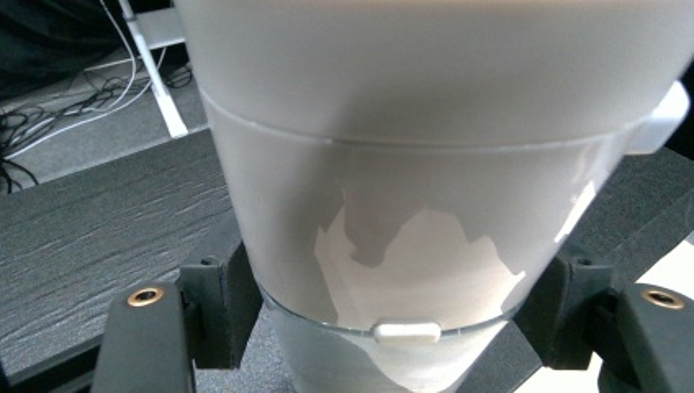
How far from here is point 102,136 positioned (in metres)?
1.599

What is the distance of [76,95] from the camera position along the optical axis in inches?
70.91

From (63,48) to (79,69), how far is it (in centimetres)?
10.9

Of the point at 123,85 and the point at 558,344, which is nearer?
the point at 558,344

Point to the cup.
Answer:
(426, 203)

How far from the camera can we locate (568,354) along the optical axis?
77 mm

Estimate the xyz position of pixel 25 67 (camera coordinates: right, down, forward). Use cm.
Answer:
(-148.0, -59.3, 162.4)

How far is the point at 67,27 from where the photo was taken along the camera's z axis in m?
1.619

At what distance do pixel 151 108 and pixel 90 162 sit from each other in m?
0.404

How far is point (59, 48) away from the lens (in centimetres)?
165.1

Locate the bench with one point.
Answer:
(89, 238)

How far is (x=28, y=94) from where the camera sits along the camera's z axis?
1.689 metres

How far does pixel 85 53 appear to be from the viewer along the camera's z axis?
1716 mm

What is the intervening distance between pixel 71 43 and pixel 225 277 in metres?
2.170

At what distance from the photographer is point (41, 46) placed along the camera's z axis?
161.2 centimetres

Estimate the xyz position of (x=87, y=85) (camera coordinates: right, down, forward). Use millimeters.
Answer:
(-1344, -574, 1822)

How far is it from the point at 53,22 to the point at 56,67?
20.9cm
